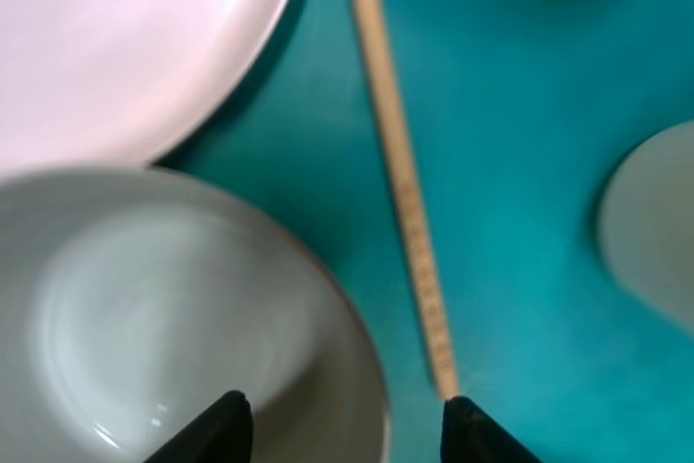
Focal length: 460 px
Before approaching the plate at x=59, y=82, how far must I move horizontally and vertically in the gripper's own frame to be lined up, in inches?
left 3.2in; up 2.4in

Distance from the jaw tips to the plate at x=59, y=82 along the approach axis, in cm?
6.5cm

